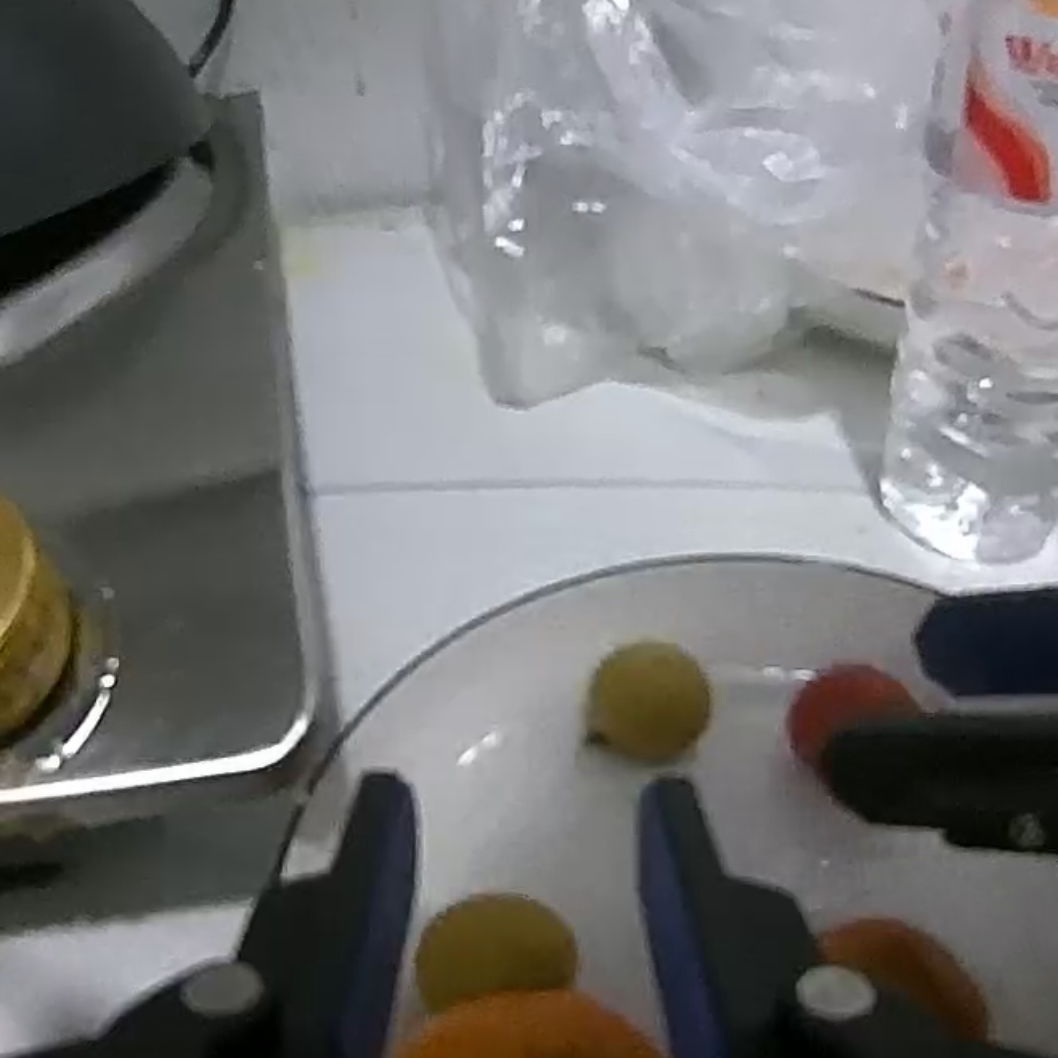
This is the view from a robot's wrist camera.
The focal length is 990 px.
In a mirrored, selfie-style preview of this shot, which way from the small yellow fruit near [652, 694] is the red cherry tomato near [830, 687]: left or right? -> left
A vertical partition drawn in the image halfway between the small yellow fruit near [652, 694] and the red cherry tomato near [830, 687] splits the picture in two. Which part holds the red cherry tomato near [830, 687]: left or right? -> right
